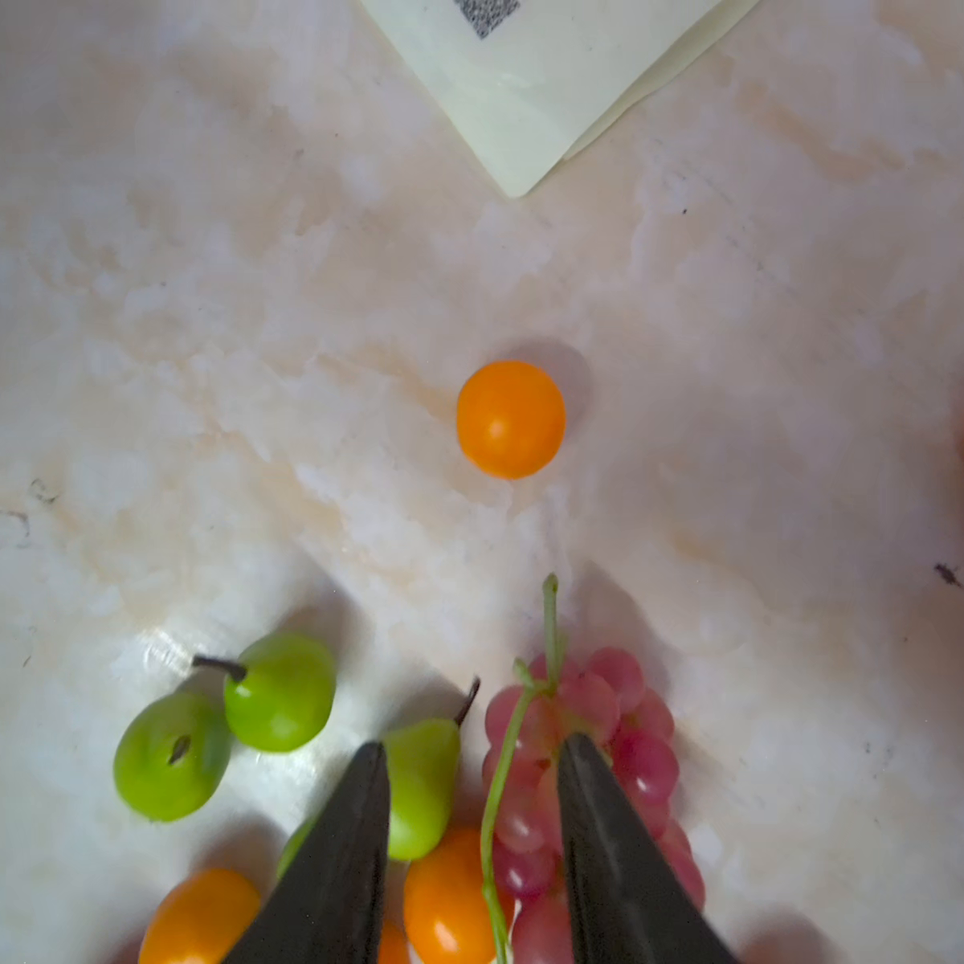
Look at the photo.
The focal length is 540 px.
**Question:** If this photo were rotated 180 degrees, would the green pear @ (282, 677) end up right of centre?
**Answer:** yes

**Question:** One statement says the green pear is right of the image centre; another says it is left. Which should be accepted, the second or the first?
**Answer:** the second

